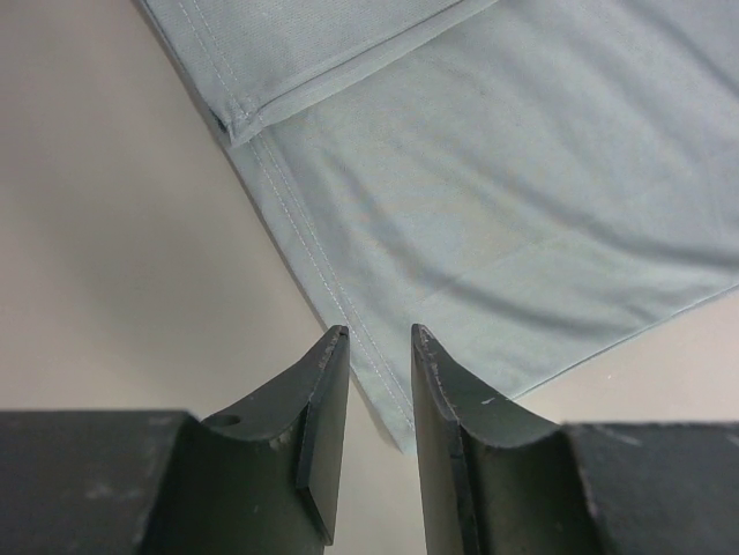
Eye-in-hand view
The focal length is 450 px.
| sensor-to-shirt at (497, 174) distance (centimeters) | 25 |
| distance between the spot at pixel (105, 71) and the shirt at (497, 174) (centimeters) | 20 |
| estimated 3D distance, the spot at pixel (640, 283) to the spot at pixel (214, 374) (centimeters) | 26 |
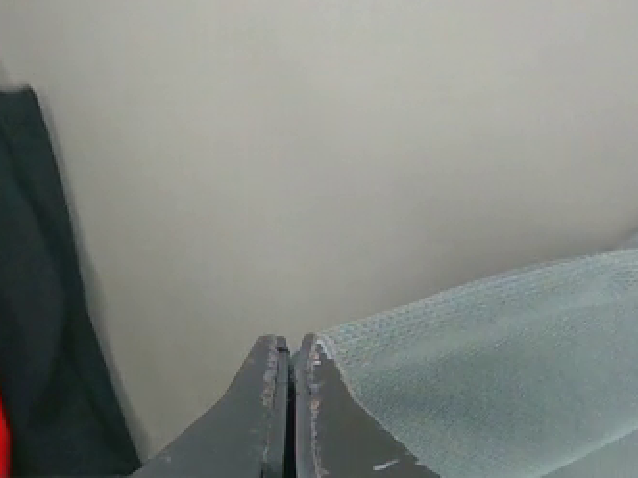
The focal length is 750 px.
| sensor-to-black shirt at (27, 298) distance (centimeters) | 24 |
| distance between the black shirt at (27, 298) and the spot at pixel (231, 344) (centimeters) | 7 |
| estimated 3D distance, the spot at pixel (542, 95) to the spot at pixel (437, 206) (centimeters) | 5 |
